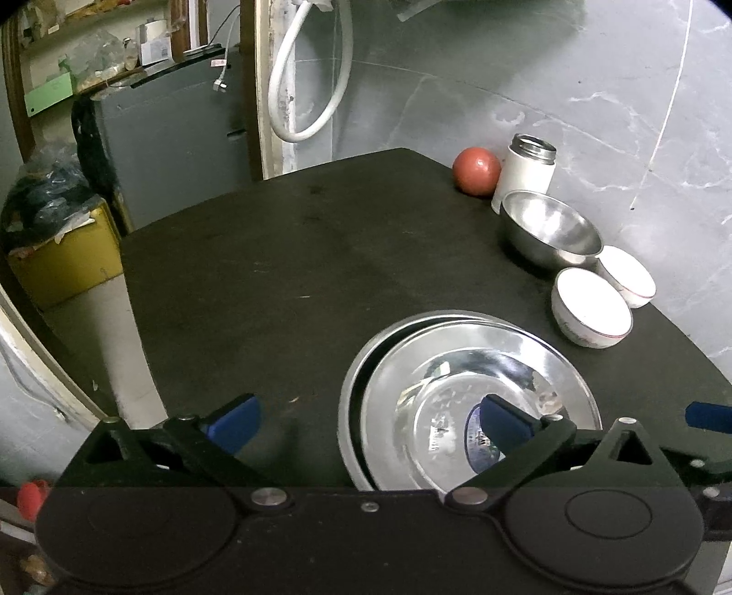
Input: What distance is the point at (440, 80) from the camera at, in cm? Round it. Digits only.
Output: 43
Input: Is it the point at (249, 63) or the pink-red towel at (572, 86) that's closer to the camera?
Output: pink-red towel not visible
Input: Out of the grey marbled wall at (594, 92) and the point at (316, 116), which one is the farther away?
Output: point at (316, 116)
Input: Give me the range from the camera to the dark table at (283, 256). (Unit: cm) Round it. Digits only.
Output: 32
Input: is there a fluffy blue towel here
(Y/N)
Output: N
